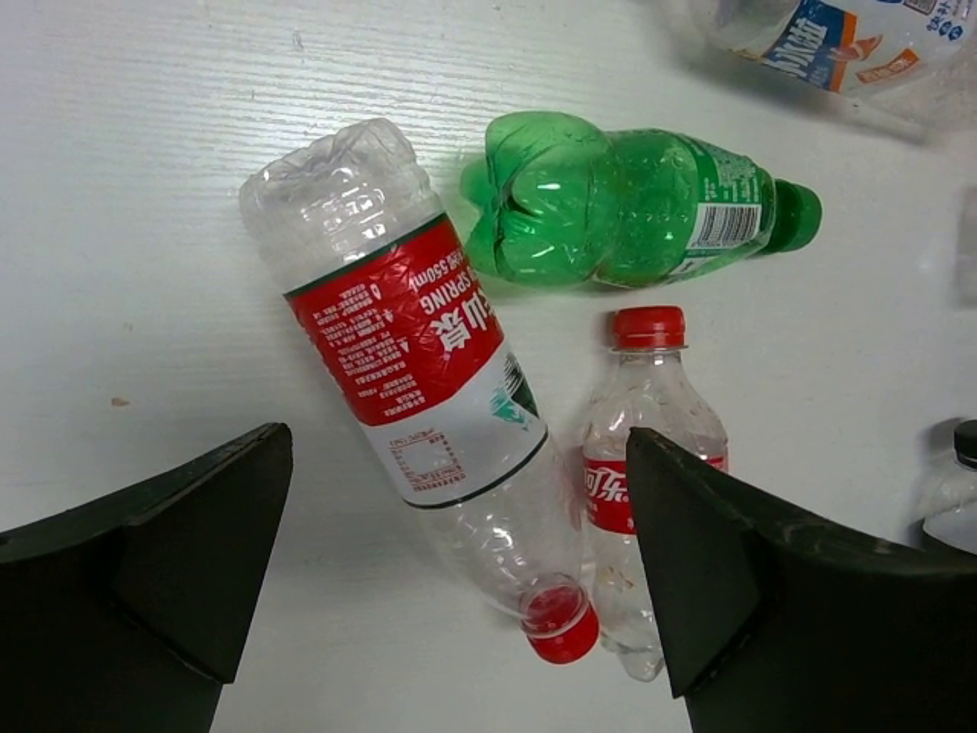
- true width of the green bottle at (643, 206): 5.6 cm.
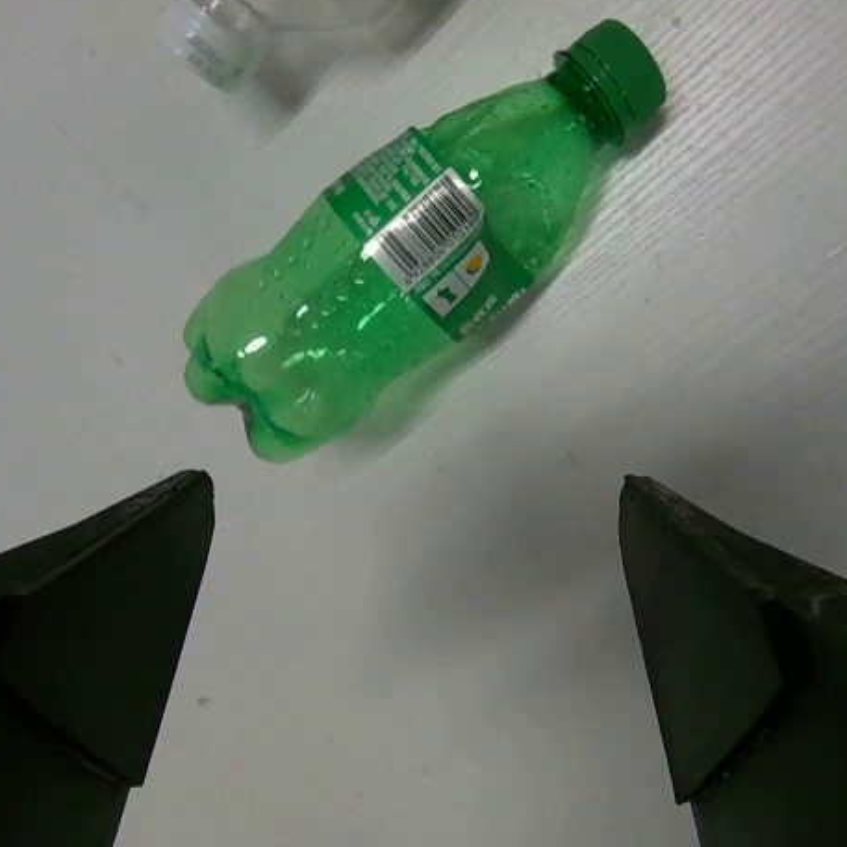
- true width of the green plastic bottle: 5.8 cm.
